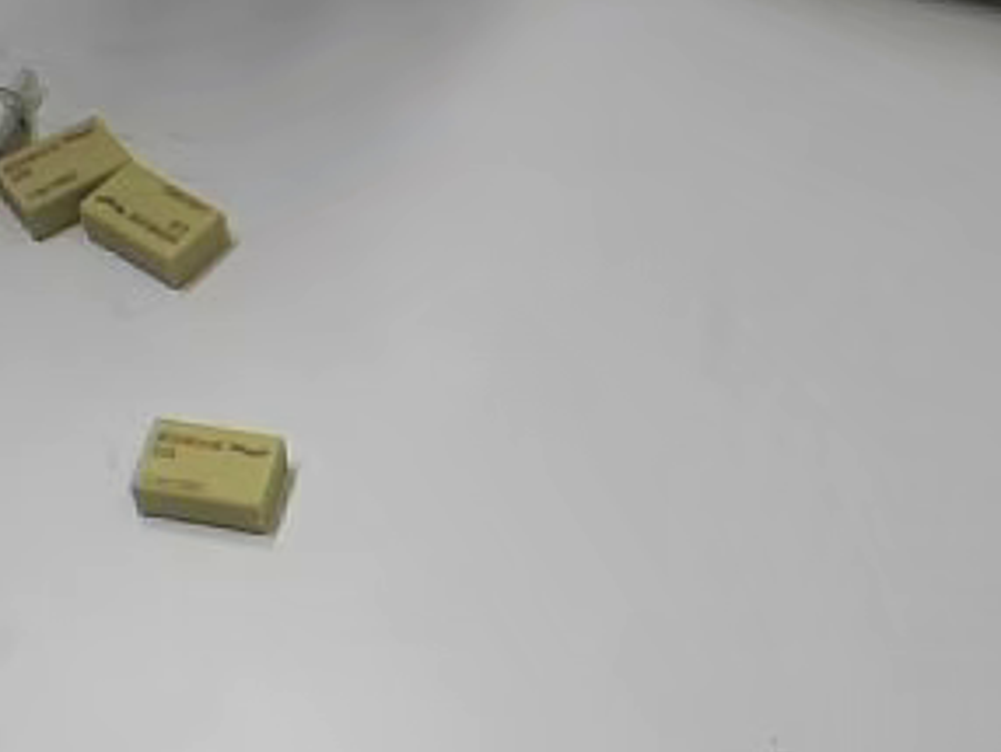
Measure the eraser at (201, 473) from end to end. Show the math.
Physical size ≈ 3.2 cm
Opposite edges: (140, 464), (286, 487)
Size in the image = √((286 − 140)² + (487 − 464)²) = 148 px
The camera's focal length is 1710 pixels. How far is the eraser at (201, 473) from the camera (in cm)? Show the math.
Depth = focal length × physical size / size in the image = 1710 × 3.2 / 148 = 37.0 cm
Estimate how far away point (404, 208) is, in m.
0.431
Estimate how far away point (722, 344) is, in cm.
40.5
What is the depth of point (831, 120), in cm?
44.6
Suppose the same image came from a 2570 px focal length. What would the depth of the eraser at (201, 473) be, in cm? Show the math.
Depth = focal length × physical size / size in the image = 2570 × 3.2 / 148 = 55.6 cm
